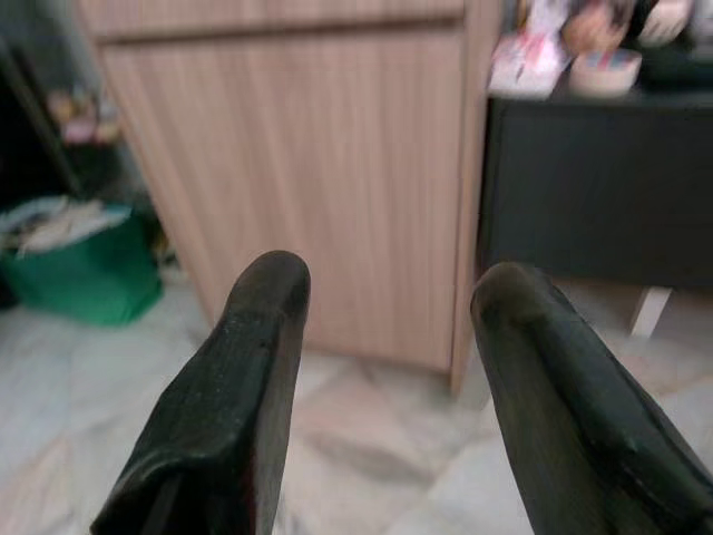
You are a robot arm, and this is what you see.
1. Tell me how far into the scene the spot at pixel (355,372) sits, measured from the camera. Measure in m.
Approximately 1.008 m.
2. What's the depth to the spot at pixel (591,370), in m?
Approximately 0.064 m.
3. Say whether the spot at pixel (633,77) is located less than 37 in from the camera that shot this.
Yep.
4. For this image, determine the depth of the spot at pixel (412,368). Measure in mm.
Approximately 1002 mm.
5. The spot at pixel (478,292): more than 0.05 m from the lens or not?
Yep.
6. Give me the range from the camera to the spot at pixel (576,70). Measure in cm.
Approximately 69.7 cm.
